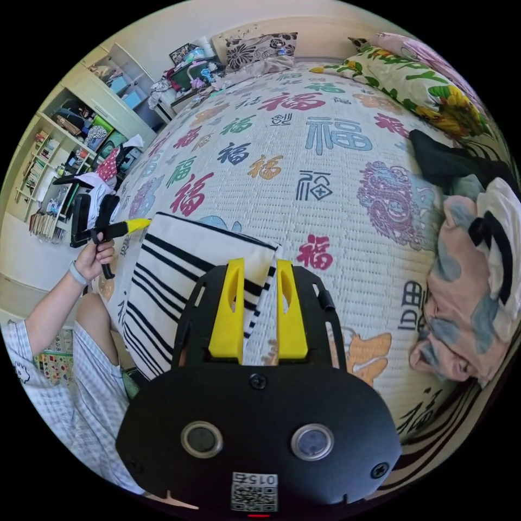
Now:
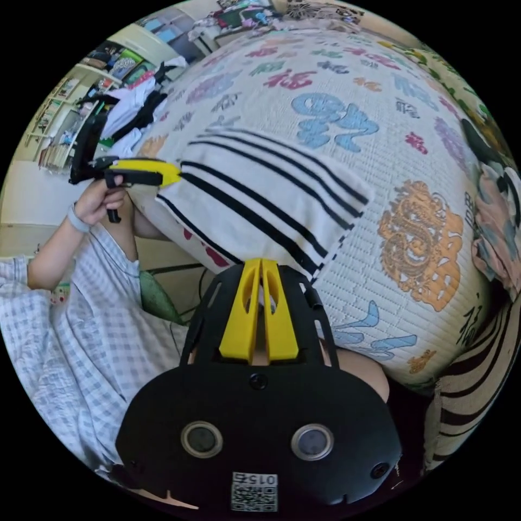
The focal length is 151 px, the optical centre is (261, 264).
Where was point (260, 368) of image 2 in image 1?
on the gripper
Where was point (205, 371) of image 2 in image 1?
on the gripper
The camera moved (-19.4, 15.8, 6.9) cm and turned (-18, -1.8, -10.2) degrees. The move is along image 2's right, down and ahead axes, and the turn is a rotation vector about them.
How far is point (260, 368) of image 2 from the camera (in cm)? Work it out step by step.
Same point in image 1: it moves with the camera, so can't triangulate
Depth ≈ 4.8 cm
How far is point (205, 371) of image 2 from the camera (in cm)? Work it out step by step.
Same point in image 1: it moves with the camera, so can't triangulate
Depth ≈ 4.6 cm
